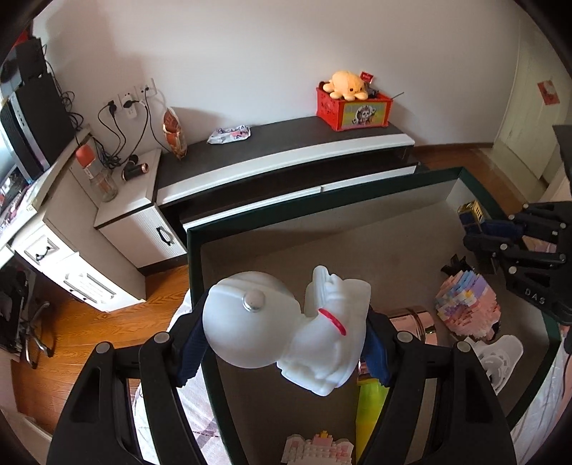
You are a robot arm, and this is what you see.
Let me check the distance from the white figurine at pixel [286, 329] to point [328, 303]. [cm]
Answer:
roughly 2 cm
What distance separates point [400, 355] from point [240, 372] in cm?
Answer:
roughly 9 cm
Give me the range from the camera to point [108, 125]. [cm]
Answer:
roughly 66 cm
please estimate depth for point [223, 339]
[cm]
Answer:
roughly 8 cm
